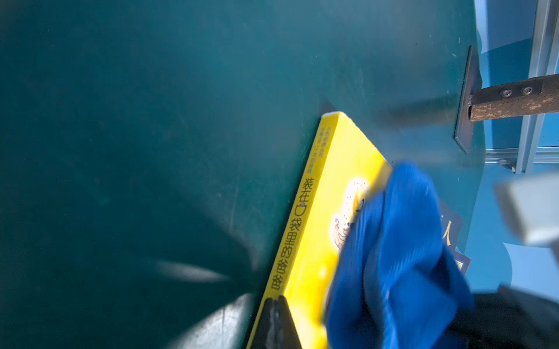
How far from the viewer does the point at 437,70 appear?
23.0 cm

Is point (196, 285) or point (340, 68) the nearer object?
point (196, 285)

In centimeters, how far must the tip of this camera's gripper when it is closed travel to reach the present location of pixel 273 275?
0.6

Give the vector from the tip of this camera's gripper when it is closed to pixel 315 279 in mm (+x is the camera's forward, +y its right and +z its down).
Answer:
(3, 19, -3)

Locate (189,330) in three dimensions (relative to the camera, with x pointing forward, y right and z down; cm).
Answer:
(8.2, -3.7, 6.0)

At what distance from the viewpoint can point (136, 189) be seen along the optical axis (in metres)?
0.066

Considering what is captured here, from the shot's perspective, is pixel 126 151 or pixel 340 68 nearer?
pixel 126 151

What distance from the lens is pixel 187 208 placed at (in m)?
0.076

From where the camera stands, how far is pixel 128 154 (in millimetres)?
63

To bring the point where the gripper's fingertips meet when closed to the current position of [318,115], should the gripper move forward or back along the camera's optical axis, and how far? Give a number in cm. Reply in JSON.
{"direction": "forward", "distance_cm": 2.0}

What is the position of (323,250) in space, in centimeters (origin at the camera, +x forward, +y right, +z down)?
(10.1, 2.4, 3.4)

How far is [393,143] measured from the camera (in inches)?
7.18

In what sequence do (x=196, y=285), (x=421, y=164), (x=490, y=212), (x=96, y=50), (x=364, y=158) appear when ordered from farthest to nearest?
(x=490, y=212) > (x=421, y=164) > (x=364, y=158) > (x=196, y=285) > (x=96, y=50)

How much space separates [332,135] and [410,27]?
0.518 feet

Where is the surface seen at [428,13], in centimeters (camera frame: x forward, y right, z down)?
(19.5, 15.2, -15.6)

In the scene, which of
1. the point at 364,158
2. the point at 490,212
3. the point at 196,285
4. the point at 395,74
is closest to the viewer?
the point at 196,285

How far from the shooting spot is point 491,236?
58.8 cm

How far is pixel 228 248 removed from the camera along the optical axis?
8.9cm

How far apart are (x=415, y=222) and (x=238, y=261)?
0.361ft

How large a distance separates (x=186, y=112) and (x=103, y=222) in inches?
1.69

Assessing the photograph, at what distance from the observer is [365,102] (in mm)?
146

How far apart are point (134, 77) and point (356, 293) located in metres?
0.132

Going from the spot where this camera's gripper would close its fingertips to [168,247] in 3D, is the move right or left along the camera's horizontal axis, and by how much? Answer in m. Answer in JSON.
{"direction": "left", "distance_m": 0.041}

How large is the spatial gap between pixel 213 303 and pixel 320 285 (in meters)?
0.053

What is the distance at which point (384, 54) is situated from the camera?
0.153 meters

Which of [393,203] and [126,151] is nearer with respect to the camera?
[126,151]
